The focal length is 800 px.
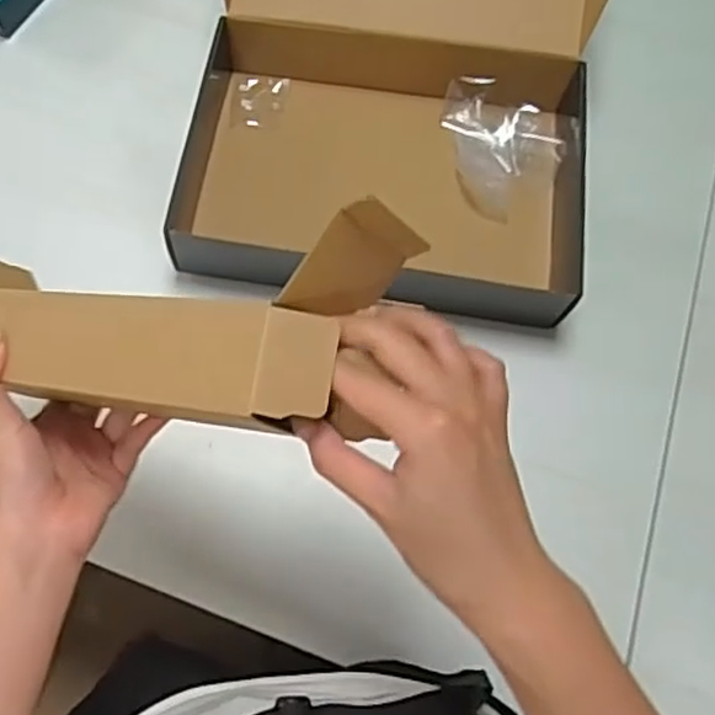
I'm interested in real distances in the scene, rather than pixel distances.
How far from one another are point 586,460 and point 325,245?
441mm

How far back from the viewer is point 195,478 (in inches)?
26.15

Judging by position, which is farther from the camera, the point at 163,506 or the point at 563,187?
the point at 563,187

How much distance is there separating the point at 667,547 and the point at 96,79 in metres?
0.712

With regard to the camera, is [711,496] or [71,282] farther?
[71,282]

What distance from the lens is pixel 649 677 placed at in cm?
65.0

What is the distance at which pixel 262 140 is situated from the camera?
0.759m

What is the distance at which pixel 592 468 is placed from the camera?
70.9 cm

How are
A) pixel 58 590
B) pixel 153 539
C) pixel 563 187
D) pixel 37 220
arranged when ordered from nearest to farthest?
pixel 58 590
pixel 153 539
pixel 563 187
pixel 37 220

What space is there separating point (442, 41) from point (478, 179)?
0.442 feet

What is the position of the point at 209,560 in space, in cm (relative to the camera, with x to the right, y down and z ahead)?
(-11.8, 15.9, 65.2)

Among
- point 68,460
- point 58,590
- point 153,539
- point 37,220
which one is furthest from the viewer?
point 37,220

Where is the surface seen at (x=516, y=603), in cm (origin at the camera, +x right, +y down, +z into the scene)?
(6.0, 9.3, 32.9)

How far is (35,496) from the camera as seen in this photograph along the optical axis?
415 millimetres

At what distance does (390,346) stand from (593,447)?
414mm

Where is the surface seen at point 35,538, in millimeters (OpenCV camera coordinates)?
(-165, 91, 411)

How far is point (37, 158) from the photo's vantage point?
830 millimetres

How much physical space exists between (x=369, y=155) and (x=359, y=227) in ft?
1.432

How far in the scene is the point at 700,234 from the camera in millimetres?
760

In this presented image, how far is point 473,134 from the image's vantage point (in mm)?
765

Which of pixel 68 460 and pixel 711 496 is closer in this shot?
pixel 68 460

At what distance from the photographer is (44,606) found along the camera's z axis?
16.02 inches

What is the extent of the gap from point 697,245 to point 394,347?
51.2 centimetres
